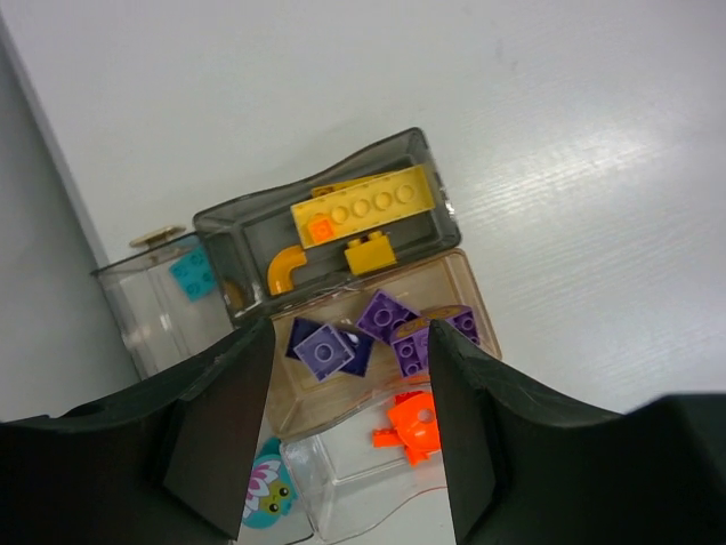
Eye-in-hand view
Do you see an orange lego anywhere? Yep.
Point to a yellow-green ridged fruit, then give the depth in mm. I can't spot any yellow-green ridged fruit.
